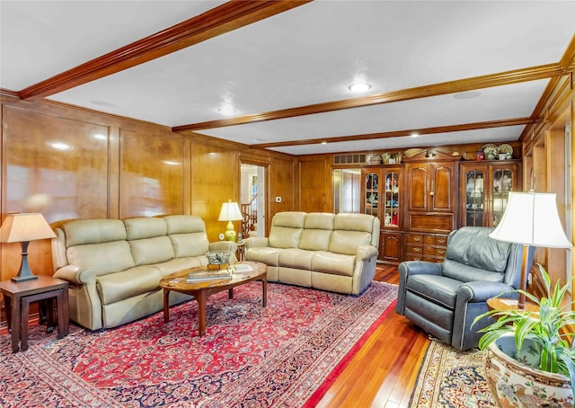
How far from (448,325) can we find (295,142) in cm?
395

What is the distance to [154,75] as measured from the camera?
2.62 meters

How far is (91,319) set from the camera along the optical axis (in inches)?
114

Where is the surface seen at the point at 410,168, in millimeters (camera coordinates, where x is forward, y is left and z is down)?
(5746, -2256, -653)

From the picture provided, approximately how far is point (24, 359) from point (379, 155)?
6.08 m

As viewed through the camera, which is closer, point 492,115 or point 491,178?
point 492,115

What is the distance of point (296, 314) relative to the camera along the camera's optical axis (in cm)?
337

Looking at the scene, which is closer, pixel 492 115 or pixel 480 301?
pixel 480 301

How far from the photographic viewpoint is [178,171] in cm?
479

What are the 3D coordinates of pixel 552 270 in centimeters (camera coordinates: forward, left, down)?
(335, -284, 71)

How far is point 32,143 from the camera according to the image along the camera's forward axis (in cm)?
324

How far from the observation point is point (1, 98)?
3.02 metres

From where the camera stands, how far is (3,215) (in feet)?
9.98

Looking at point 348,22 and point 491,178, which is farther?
point 491,178

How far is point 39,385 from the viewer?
6.98 feet

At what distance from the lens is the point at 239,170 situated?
593 centimetres

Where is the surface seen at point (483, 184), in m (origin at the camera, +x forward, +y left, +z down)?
(5.27, -3.31, -0.33)

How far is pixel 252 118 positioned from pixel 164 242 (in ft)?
6.46

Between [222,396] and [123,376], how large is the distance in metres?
0.79

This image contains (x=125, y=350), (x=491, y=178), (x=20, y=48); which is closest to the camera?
(x=20, y=48)

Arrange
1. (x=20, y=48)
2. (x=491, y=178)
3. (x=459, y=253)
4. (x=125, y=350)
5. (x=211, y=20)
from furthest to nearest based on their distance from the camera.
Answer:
(x=491, y=178)
(x=459, y=253)
(x=125, y=350)
(x=20, y=48)
(x=211, y=20)

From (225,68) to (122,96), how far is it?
1.38 m

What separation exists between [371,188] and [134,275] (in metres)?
4.57
